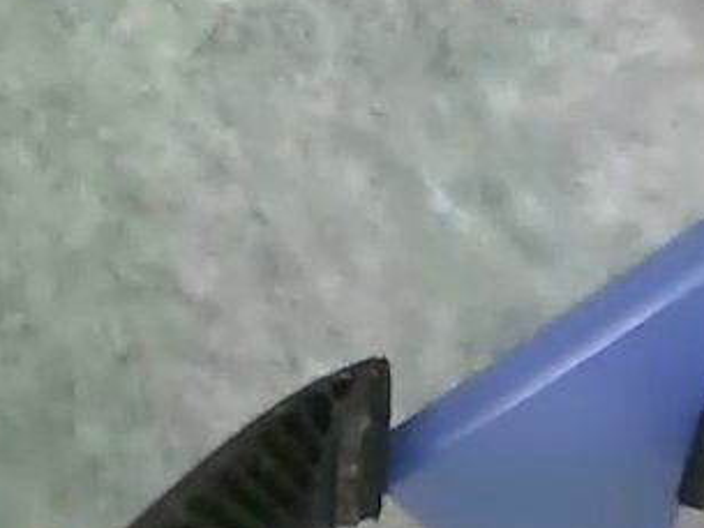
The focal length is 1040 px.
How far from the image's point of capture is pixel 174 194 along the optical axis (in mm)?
145

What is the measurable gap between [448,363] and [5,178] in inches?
2.56

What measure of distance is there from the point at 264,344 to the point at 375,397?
4.0cm

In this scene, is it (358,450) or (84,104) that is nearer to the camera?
(358,450)

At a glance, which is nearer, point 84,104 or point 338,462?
point 338,462

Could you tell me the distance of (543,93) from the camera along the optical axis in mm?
132

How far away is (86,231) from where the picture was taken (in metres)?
0.149

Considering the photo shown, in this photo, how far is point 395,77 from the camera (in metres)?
0.133

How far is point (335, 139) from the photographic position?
0.454ft

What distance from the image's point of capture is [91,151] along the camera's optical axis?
0.143 meters

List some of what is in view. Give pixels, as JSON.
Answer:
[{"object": "dark blue triangle", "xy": [566, 483]}]

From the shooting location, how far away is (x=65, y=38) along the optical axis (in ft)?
0.444

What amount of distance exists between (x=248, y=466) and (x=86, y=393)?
0.063m

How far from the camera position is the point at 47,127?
0.465 ft

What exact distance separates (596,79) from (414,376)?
5.3cm

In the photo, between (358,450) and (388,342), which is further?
(388,342)

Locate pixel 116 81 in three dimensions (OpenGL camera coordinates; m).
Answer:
(-0.029, 0.023, -0.138)

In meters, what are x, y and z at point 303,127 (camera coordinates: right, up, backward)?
(-0.006, 0.018, -0.138)
